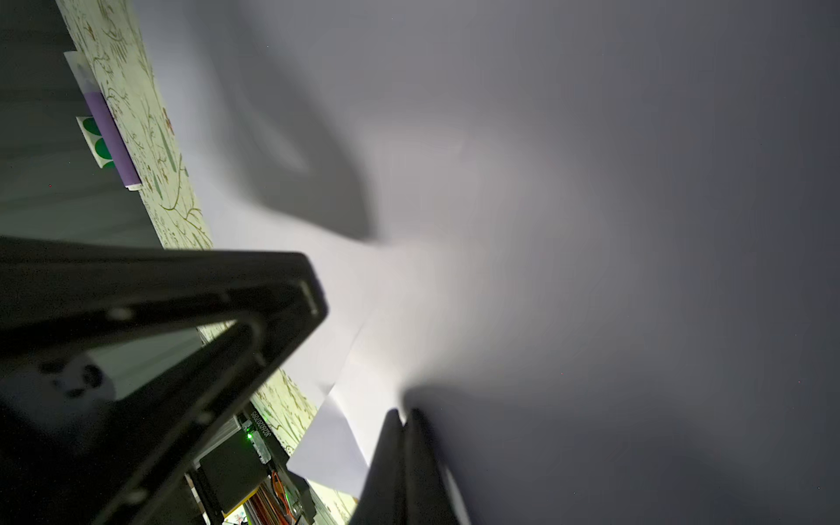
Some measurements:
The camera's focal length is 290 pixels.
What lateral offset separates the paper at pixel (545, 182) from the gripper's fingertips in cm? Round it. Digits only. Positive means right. 2
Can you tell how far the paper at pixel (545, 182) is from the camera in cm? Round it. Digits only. 4
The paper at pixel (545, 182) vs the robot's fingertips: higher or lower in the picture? higher
